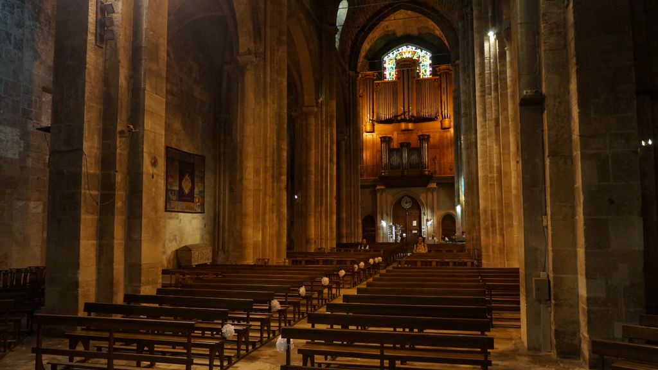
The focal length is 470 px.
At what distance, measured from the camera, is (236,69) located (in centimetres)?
1677

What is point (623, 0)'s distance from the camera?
5488mm

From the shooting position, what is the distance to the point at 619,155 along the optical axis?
5375 mm

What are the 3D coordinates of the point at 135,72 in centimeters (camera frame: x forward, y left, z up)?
(862, 354, 207)

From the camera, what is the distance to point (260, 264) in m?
14.1

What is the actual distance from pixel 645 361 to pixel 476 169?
16.6 meters

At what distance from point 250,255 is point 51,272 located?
823 cm

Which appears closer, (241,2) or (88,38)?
(88,38)

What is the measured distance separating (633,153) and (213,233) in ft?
59.6

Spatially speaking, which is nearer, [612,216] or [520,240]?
[612,216]

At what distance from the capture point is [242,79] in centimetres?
1648

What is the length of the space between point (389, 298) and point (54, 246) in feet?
18.0

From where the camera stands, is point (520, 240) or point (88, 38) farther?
point (88, 38)

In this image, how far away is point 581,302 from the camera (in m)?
5.62

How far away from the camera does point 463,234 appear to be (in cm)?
2817

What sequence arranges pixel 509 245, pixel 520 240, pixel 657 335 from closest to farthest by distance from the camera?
pixel 657 335 < pixel 520 240 < pixel 509 245

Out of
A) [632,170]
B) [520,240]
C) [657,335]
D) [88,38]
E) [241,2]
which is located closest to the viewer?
[657,335]

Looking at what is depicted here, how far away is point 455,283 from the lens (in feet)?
27.6

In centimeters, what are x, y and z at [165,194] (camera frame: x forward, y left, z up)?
(1759, 611, -37)

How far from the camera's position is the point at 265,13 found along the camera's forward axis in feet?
55.0

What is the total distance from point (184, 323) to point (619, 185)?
497cm

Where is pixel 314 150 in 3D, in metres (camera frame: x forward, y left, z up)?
(24.56, 0.75, 1.79)

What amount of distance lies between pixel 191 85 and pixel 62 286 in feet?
44.5
